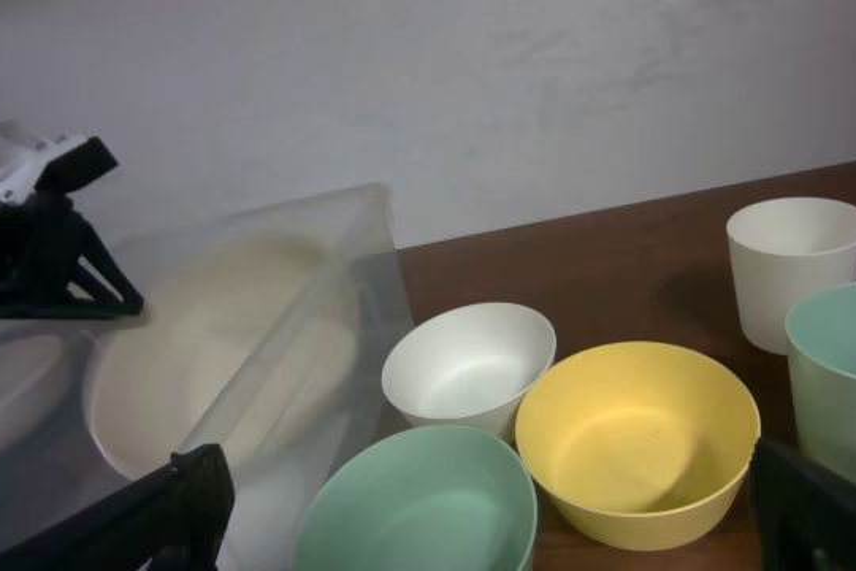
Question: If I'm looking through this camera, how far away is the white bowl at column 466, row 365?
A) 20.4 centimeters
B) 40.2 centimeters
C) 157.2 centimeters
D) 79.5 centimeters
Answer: B) 40.2 centimeters

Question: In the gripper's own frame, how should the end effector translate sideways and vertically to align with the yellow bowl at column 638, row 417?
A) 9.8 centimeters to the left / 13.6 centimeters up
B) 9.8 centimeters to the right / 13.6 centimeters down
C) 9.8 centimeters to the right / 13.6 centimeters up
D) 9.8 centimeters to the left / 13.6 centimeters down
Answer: B) 9.8 centimeters to the right / 13.6 centimeters down

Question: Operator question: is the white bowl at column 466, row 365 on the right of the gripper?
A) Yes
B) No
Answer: B) No

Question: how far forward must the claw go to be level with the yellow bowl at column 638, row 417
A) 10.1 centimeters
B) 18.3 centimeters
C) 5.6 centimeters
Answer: B) 18.3 centimeters

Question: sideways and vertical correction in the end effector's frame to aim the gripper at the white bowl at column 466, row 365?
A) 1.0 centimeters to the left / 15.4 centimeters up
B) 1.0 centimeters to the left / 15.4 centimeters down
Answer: B) 1.0 centimeters to the left / 15.4 centimeters down

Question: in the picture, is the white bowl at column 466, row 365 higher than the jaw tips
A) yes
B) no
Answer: A) yes

